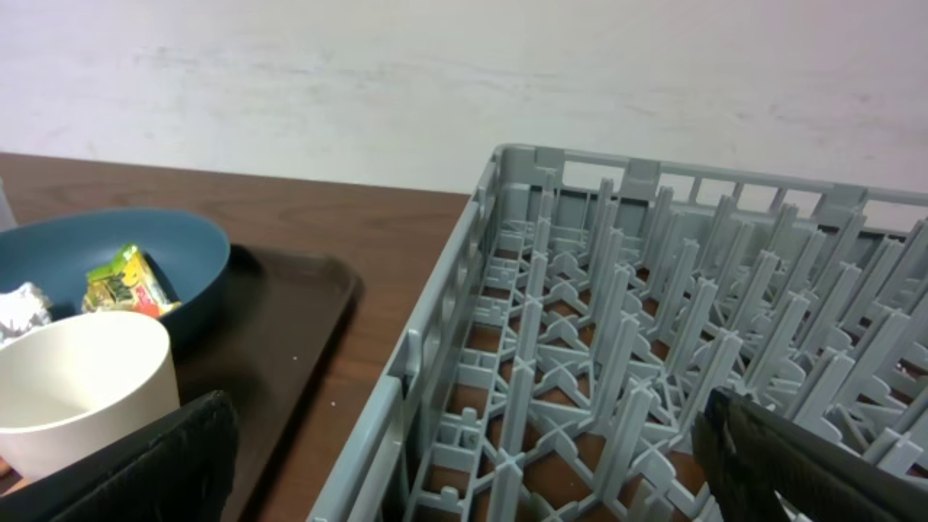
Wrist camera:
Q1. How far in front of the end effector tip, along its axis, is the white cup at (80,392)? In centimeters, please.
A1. Approximately 11.4 cm.

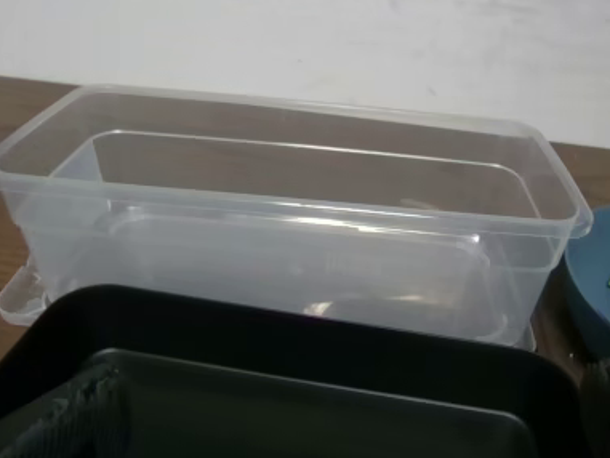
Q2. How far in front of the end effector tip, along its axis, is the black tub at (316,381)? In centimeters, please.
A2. Approximately 14.7 cm.

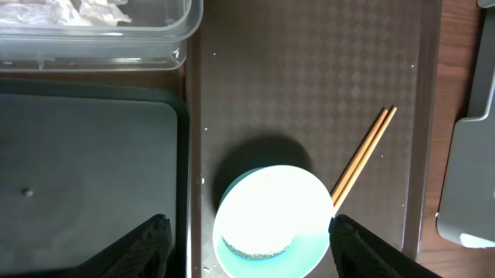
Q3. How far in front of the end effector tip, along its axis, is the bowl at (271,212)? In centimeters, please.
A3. Approximately 14.0 cm.

